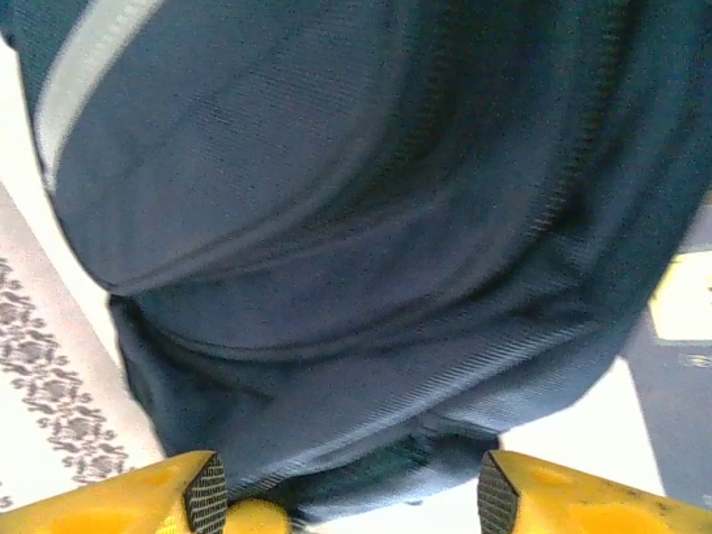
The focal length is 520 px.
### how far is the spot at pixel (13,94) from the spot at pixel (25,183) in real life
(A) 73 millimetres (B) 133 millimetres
(B) 133 millimetres

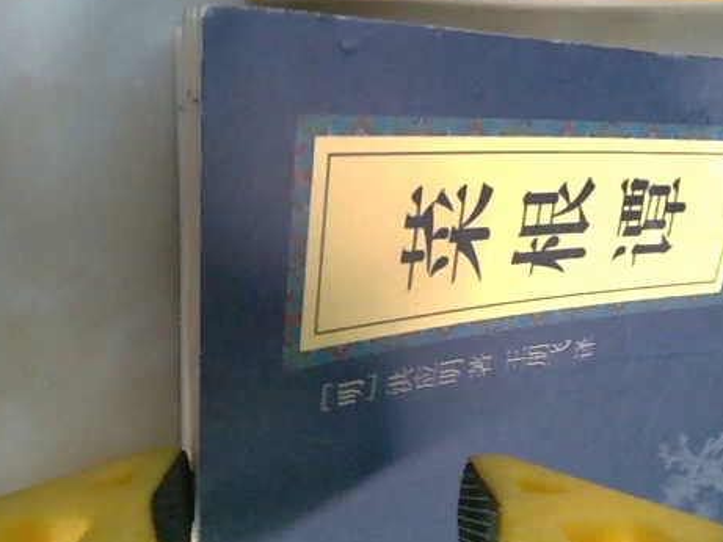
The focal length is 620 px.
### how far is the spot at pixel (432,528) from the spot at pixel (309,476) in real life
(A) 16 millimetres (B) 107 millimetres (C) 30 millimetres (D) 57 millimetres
(C) 30 millimetres

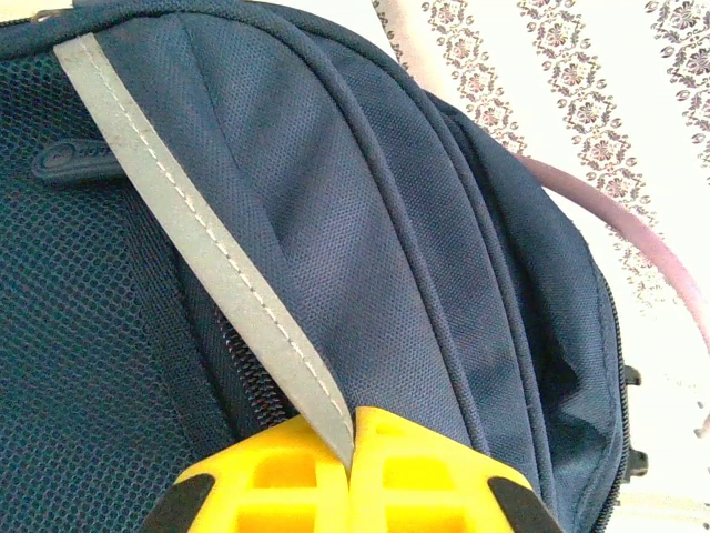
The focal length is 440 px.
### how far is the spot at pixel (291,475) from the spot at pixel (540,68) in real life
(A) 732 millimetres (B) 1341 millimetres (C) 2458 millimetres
(A) 732 millimetres

